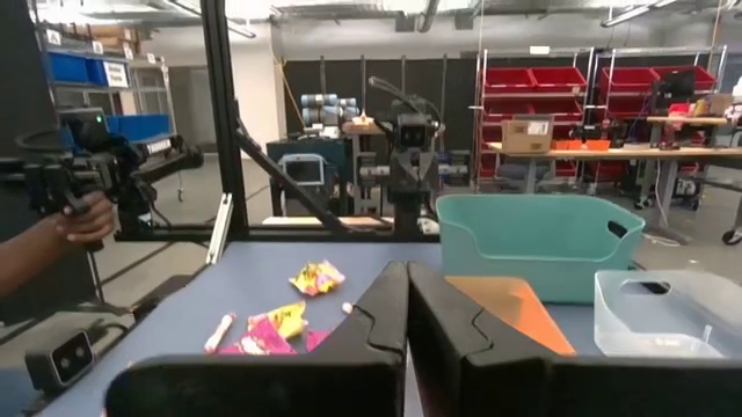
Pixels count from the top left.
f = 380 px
Tell me the gap between the fingertips and the pale candy stick at (212, 343).
(A) 41.0 centimeters
(B) 65.3 centimeters
(A) 41.0 centimeters
